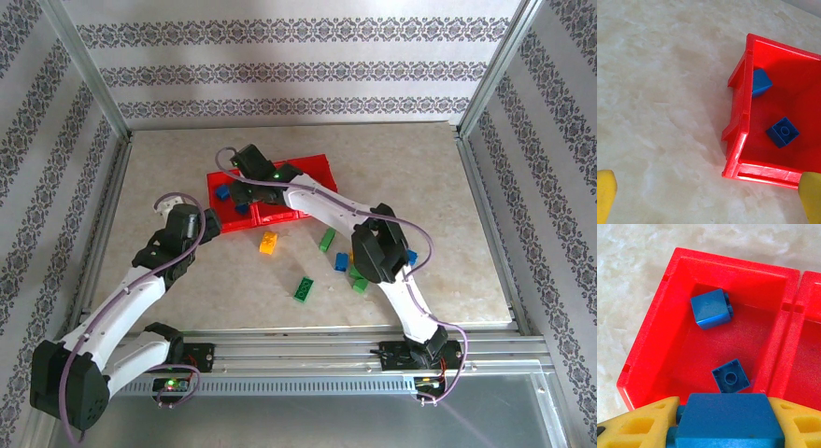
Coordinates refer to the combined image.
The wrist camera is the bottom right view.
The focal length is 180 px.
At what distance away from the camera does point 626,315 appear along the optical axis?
274 mm

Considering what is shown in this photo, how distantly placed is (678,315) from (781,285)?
0.111m

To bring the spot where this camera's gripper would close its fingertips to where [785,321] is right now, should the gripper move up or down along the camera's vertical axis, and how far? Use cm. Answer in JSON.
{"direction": "up", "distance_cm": 4.7}

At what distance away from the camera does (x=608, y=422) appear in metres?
0.068

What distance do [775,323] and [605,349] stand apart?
23.7 centimetres

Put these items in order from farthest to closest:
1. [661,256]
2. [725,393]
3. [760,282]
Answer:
[661,256] → [760,282] → [725,393]

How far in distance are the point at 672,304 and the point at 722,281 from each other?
2.28 inches

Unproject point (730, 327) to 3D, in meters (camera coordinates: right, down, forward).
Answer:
(0.027, -0.011, 0.229)

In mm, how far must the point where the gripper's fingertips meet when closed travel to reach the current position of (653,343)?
108

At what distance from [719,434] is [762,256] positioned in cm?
24.2

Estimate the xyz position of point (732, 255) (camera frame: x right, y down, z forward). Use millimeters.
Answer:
(33, -113, 257)

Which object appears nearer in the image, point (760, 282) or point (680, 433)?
point (680, 433)

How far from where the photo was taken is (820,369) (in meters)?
0.192

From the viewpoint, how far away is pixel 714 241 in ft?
0.885

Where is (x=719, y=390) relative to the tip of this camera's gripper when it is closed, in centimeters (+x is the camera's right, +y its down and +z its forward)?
(0.6, 2.6, 11.9)

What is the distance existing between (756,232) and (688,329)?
168mm

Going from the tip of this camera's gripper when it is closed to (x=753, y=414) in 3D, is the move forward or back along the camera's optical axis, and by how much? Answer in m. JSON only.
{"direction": "back", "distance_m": 0.021}

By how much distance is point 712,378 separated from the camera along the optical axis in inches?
8.60

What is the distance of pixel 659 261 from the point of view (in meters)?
0.284

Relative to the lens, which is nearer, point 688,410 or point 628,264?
point 688,410

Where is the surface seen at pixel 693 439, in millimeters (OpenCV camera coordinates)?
(-5, 35, 62)

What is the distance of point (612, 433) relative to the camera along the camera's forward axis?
61 millimetres

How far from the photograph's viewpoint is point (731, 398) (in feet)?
0.270

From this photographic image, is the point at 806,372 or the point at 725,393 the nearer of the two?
the point at 725,393

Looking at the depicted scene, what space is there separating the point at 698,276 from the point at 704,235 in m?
0.115

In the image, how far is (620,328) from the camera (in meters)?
0.271

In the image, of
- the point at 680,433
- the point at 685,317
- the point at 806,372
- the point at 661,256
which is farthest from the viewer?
the point at 661,256
